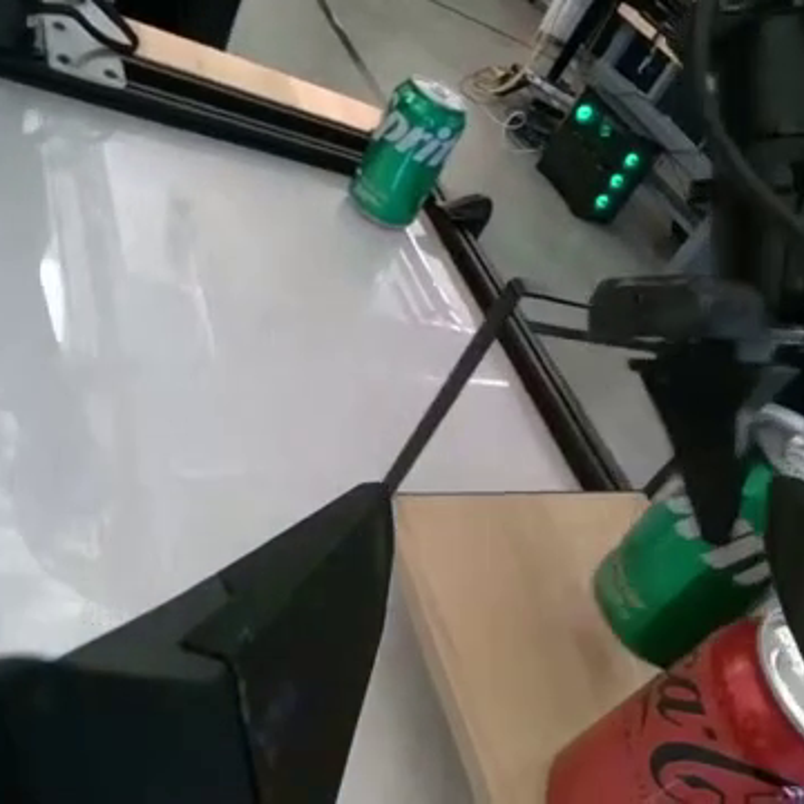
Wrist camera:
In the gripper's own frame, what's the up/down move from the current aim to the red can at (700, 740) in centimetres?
12.1 centimetres down
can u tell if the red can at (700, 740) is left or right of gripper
right
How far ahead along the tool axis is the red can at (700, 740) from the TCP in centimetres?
around 7.5 centimetres
